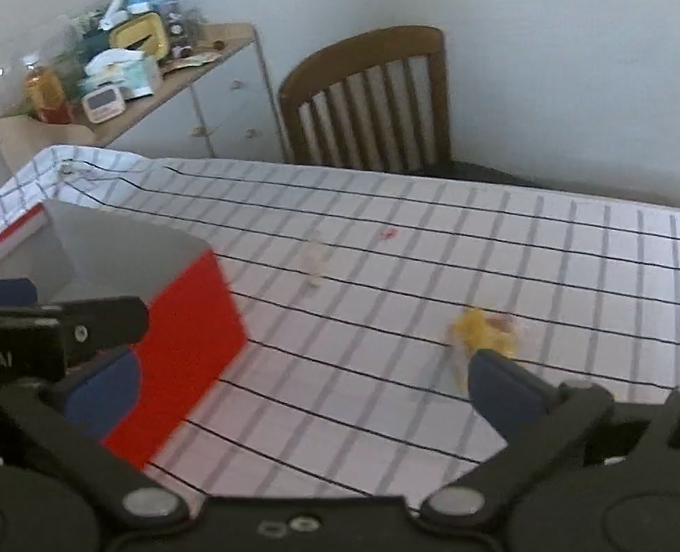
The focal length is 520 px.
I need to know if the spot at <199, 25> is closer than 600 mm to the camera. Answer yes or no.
no
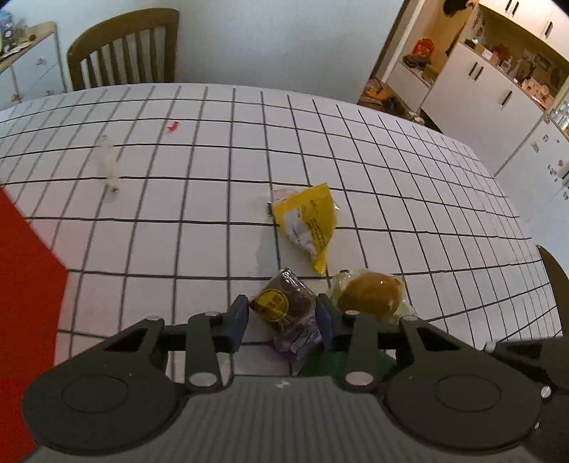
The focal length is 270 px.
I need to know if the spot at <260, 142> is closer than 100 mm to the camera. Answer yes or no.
no
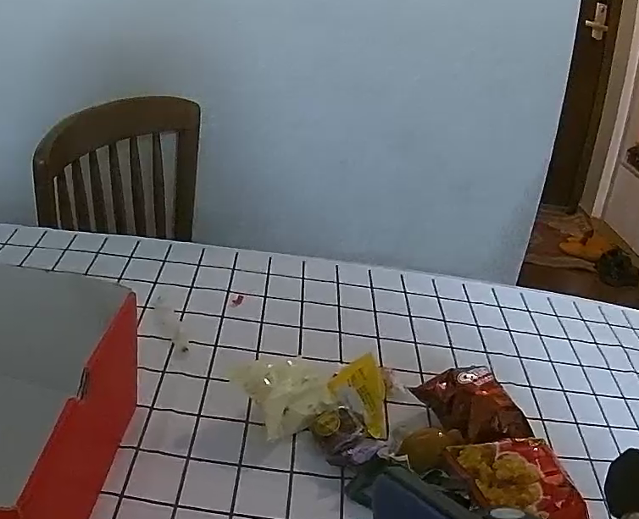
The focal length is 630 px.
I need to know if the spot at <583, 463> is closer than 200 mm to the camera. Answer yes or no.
no
